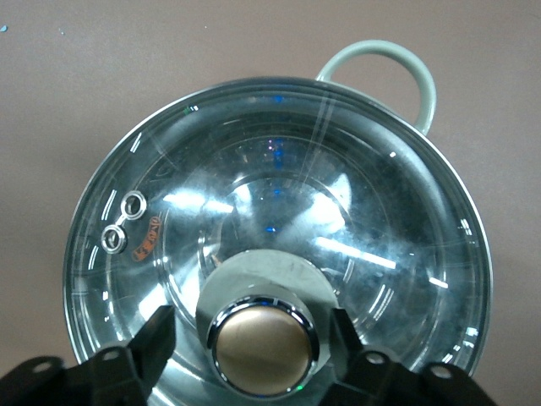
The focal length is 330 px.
Operator: In the image, which direction should the lid seen at column 404, row 255 be nudged to increase its distance from the shiny metallic knob seen at column 264, row 355, right or left?
Robot: Right
Operator: If the image were rotated 180 degrees, which side of the lid seen at column 404, row 255 would the shiny metallic knob seen at column 264, row 355 be on, left or right?
Robot: Right
